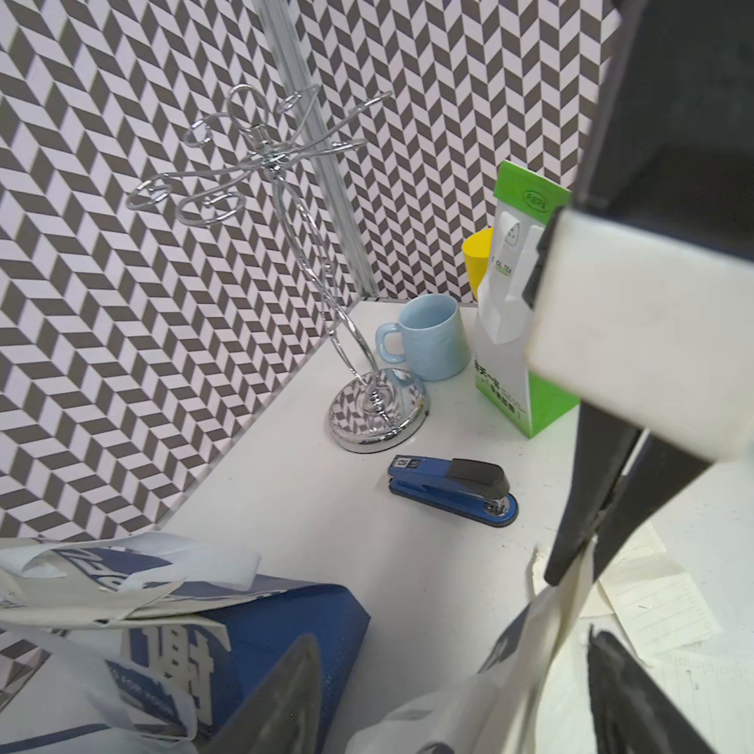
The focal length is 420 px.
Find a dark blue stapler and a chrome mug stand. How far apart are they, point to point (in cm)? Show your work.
Dark blue stapler: at (455, 486), depth ≈ 45.1 cm
Chrome mug stand: at (375, 411), depth ≈ 59.4 cm
Difference in the image plane ≈ 12.7 cm
Depth difference = 59.4 - 45.1 = 14.3 cm
Straight-line distance = sqrt(difference in the image plane^2 + depth difference^2) = sqrt(12.7^2 + 14.3^2) = 19.1 cm
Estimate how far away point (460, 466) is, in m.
0.452
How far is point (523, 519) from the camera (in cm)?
45.1
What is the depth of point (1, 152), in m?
0.395
